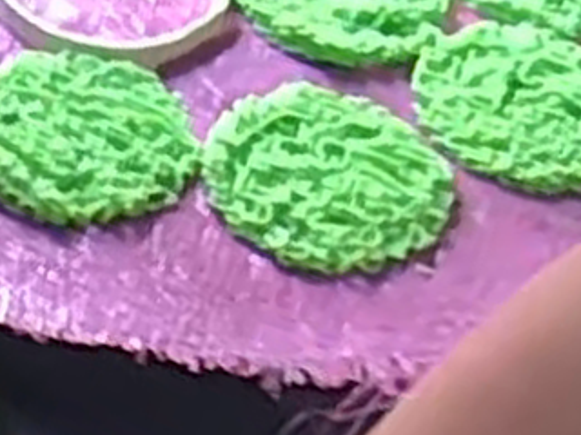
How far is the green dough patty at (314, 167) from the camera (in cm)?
46.4
